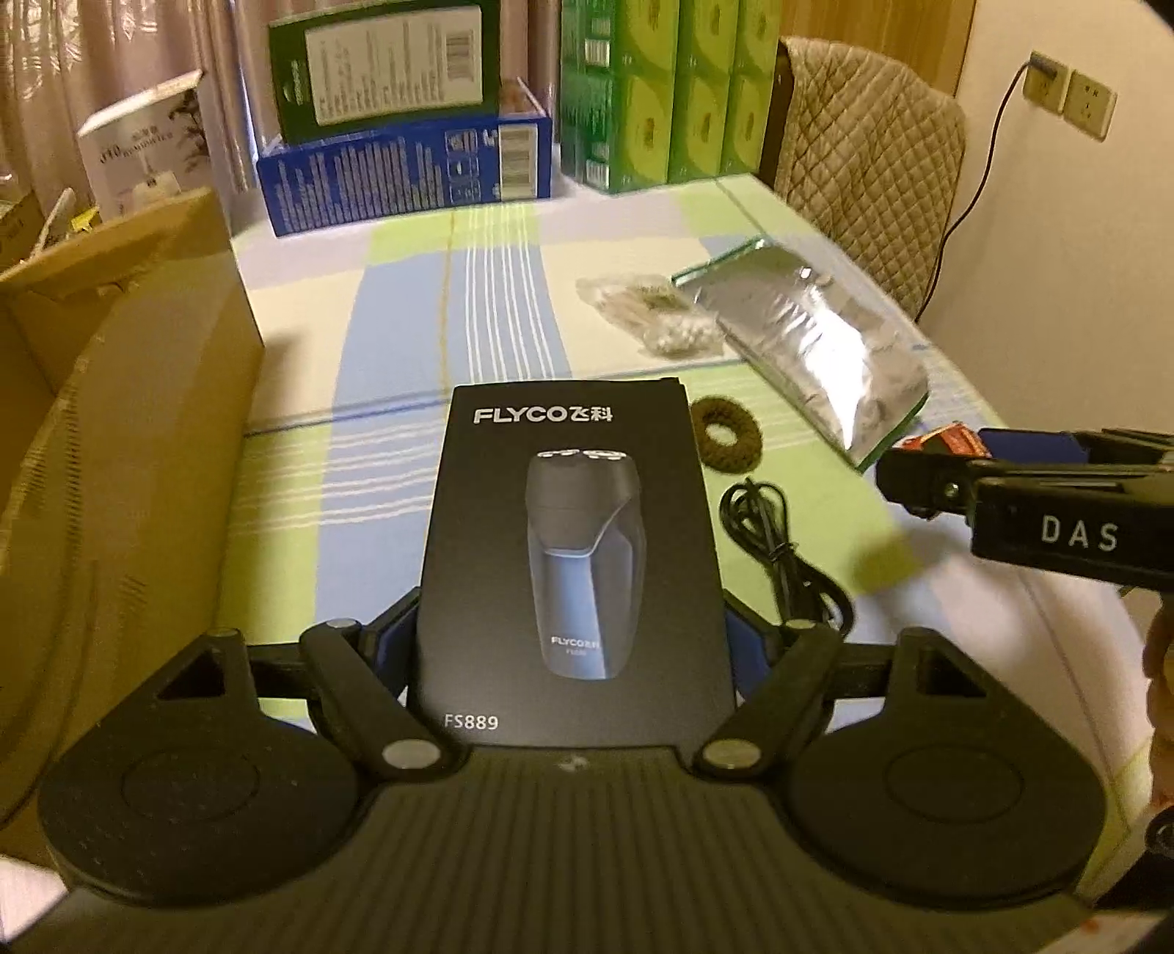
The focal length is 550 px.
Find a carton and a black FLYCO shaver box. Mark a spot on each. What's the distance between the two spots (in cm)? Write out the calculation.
Carton: at (123, 456), depth ≈ 15.3 cm
Black FLYCO shaver box: at (572, 542), depth ≈ 14.1 cm
Difference across the image ≈ 16.8 cm
Depth difference = 15.3 - 14.1 = 1.2 cm
Straight-line distance = √(difference across the image² + depth difference²) = √(16.8² + 1.2²) = 16.8 cm
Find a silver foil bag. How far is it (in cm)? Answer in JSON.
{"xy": [813, 344], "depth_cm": 30.9}
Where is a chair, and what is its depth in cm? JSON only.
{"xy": [866, 161], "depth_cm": 63.9}
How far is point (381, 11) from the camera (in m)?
0.317
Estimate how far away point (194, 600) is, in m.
0.195
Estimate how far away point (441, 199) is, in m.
0.471
